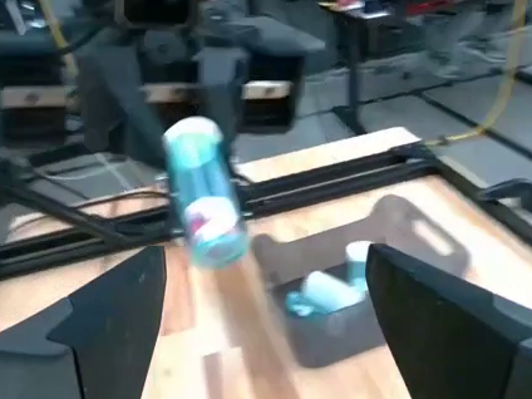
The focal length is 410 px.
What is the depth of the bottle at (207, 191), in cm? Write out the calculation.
Actual span ≈ 2.5 cm
Edge pixels: (174, 200), (232, 185)
Apparent span = √((232 - 174)² + (200 - 185)²) = 60 px
Distance from the camera = focal length · actual span / apparent span = 410 · 2.5 / 60 = 17.1 cm
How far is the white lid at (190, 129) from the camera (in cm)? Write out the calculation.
Actual span ≈ 2.3 cm
Edge pixels: (165, 131), (218, 128)
Apparent span = √((218 - 165)² + (131 - 128)²) = 53 px
Distance from the camera = focal length · actual span / apparent span = 410 · 2.3 / 53 = 17.8 cm
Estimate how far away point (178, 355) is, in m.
0.436
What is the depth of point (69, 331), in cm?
6.1
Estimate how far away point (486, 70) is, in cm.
311.2
